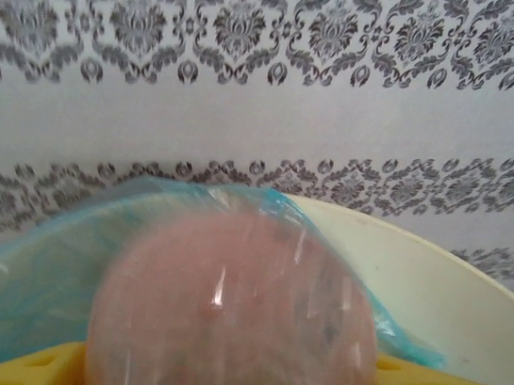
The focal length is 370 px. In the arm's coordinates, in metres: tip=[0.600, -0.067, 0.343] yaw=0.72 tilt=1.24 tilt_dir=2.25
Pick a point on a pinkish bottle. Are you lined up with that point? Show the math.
Pinkish bottle: pixel (230, 320)
Spot straight below the gripper: (212, 364)
Gap right in the image ≈ 0.001 m
Gap up in the image ≈ -0.002 m
Image right, in the arm's axes = (cos(yaw), sin(yaw)) = (cos(0.72), sin(0.72)) = (0.752, 0.659)
Image up, in the arm's axes = (-sin(yaw), cos(yaw)) = (-0.659, 0.752)
Move = gap right · image right + gap up · image up = 0.001 · (0.752, 0.659) + (-0.002) · (-0.659, 0.752) = (0.002, -0.001) m
New position = tip + move = (0.600, -0.067) + (0.002, -0.001) = (0.602, -0.068) m
Length of the move = √(0.002² + (-0.001)²) = 0.002 m
Lined up (within 0.02 m)? 0.002 < 0.02, so yes
